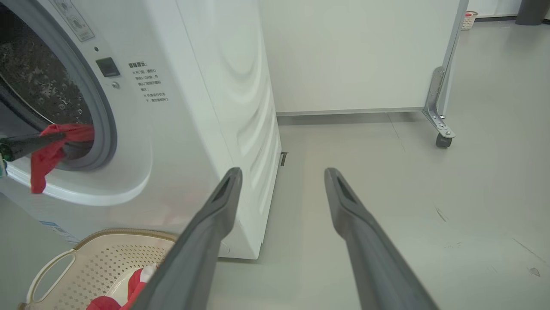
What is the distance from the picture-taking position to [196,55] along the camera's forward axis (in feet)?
0.85

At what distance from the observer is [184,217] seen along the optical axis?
40.3 cm

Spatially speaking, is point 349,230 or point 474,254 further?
point 474,254

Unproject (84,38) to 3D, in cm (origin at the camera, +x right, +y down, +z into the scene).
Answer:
(-20.7, -14.4, 22.5)

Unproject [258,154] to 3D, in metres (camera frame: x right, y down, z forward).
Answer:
(-0.033, -0.035, 0.512)

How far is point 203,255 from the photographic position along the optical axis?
66mm

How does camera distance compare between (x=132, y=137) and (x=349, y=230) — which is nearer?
(x=349, y=230)

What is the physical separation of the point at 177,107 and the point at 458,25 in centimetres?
87.2

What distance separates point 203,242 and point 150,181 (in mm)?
324

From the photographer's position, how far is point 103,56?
23.4 cm

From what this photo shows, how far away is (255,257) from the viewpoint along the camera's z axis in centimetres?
48.8

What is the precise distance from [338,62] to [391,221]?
1.844 feet

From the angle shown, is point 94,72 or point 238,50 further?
point 238,50

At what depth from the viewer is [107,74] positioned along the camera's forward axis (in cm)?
24.8

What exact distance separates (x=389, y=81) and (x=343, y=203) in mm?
850

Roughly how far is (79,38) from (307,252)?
0.55 metres

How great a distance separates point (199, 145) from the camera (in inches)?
10.97

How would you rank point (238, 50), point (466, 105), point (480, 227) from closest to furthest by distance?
point (238, 50), point (480, 227), point (466, 105)

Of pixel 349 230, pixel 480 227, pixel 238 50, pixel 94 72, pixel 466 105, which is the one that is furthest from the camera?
pixel 466 105

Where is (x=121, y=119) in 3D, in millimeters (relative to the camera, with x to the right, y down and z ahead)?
(-209, -68, 291)

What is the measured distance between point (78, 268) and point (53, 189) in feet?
0.59

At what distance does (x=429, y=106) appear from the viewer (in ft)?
2.58

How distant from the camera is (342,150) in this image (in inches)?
31.33
